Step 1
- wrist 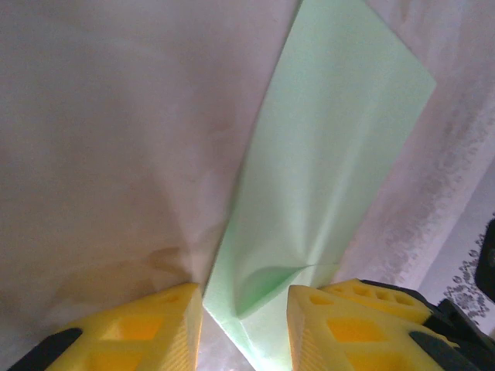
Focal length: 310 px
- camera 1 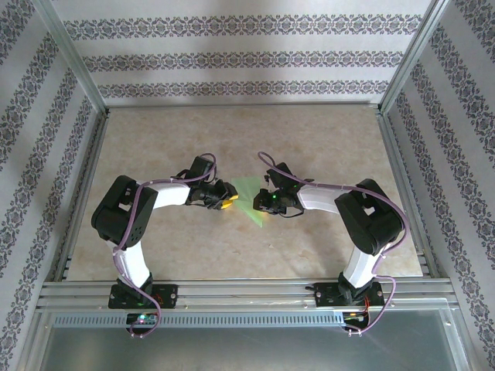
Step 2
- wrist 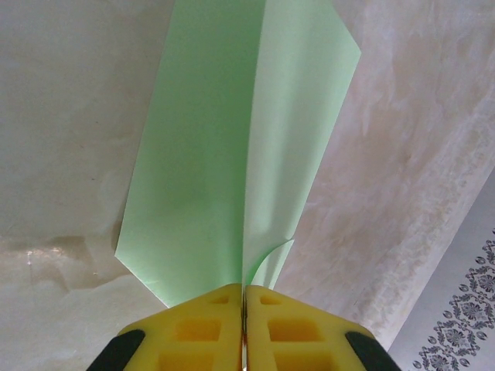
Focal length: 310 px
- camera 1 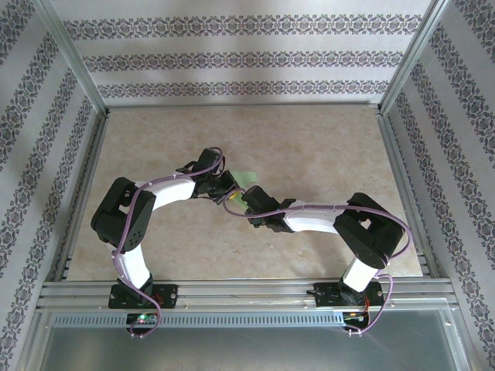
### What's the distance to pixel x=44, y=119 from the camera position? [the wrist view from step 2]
It's about 7.4 cm away.

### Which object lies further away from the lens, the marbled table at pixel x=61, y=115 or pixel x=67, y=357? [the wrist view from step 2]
Pixel x=67, y=357 is further away.

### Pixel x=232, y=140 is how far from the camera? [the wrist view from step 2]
Approximately 11.3 cm.

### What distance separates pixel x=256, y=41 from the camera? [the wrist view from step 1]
I'd say 6.9 cm.

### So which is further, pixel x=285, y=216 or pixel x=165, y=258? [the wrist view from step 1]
Probably pixel x=285, y=216.

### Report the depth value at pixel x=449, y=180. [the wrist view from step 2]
I'd say 34.5 cm.

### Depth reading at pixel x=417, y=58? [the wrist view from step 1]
About 13.2 cm.

